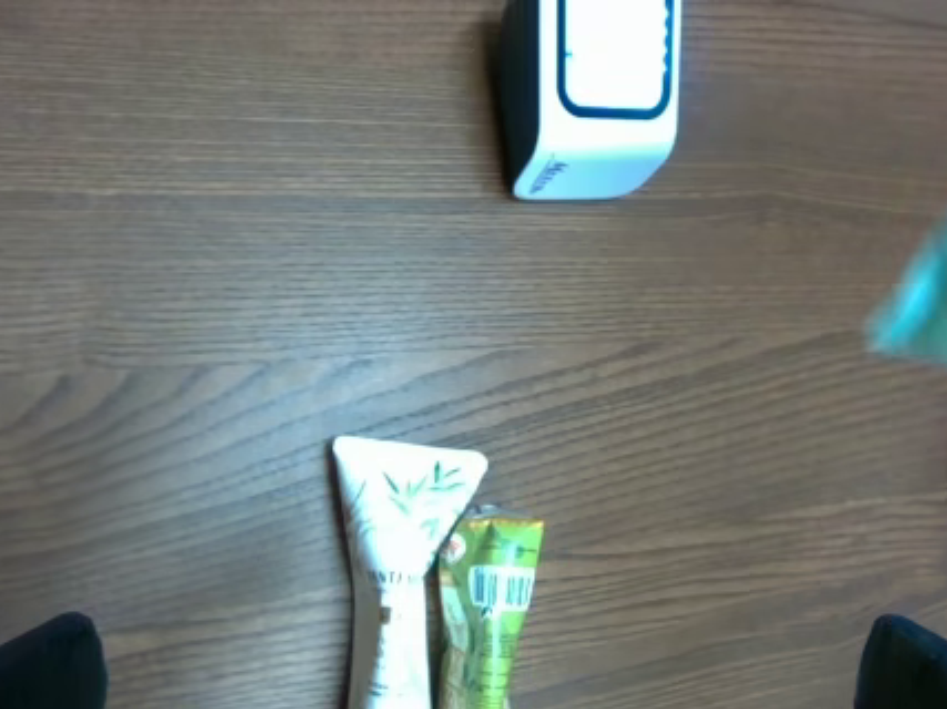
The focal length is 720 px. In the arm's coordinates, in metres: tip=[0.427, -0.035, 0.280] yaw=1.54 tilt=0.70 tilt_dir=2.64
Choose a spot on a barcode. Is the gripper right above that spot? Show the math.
Barcode: pixel (502, 586)
Going straight down, the gripper lands at: (262, 550)
Gap right in the picture ~ 0.099 m
Gap up in the picture ~ -0.013 m
Picture right, in the arm's axes = (cos(yaw), sin(yaw)) = (cos(1.54), sin(1.54)) = (0.031, 1.000)
Picture up, in the arm's axes = (-sin(yaw), cos(yaw)) = (-1.000, 0.031)
Move = gap right * picture right + gap up * picture up = 0.099 * (0.031, 1.000) + (-0.013) * (-1.000, 0.031) = (0.016, 0.099) m
Target = tip + move = (0.427, -0.035) + (0.016, 0.099) = (0.443, 0.064) m
Distance to move = sqrt(0.016**2 + 0.099**2) = 0.100 m
Lined up (within 0.02 m)? 0.100 >= 0.02, so no
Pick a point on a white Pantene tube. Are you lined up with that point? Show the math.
White Pantene tube: pixel (409, 484)
Going straight down, the gripper lands at: (262, 550)
Gap right in the picture ~ 0.065 m
Gap up in the picture ~ 0.033 m
Picture right, in the arm's axes = (cos(yaw), sin(yaw)) = (cos(1.54), sin(1.54)) = (0.031, 1.000)
Picture up, in the arm's axes = (-sin(yaw), cos(yaw)) = (-1.000, 0.031)
Move = gap right * picture right + gap up * picture up = 0.065 * (0.031, 1.000) + 0.033 * (-1.000, 0.031) = (-0.031, 0.066) m
Target = tip + move = (0.427, -0.035) + (-0.031, 0.066) = (0.396, 0.031) m
Distance to move = sqrt((-0.031)**2 + 0.066**2) = 0.073 m
Lined up (within 0.02 m)? 0.073 >= 0.02, so no
